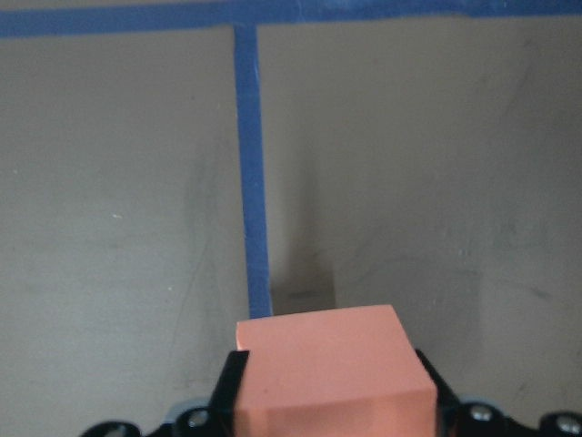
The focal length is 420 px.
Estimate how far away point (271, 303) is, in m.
0.20
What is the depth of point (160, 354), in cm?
19.9
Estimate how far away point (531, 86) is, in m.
0.18
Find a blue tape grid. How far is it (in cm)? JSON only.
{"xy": [243, 14], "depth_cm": 17.1}
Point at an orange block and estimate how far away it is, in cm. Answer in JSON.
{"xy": [334, 372], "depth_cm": 13.2}
